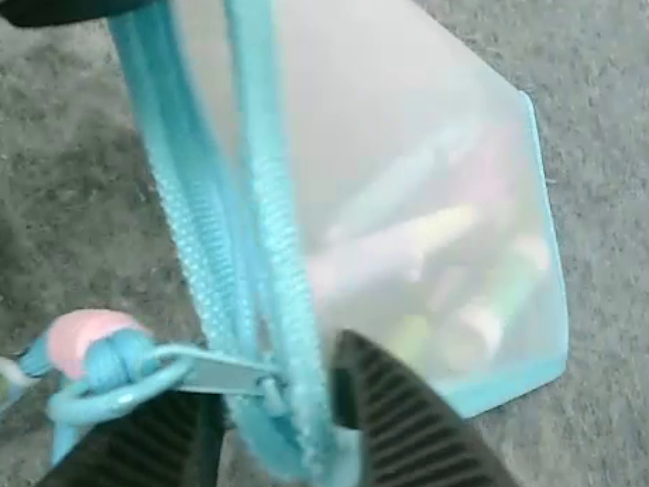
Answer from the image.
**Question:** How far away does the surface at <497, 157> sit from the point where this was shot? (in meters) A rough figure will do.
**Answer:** The surface at <497, 157> appears at a camera distance of 0.30 m.

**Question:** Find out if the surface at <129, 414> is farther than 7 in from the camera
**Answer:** No.

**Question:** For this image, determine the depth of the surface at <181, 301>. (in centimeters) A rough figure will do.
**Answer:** From where the picture was taken, the surface at <181, 301> is about 20 cm away.

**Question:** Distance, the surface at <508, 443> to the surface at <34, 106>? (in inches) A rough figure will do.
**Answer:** A string stretched from the surface at <508, 443> to the surface at <34, 106> would measure 8 in.

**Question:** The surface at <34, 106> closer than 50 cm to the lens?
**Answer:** Yes.

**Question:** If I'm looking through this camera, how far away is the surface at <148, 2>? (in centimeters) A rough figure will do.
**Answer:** Seen from the camera, the surface at <148, 2> lies at a depth of 11 cm.

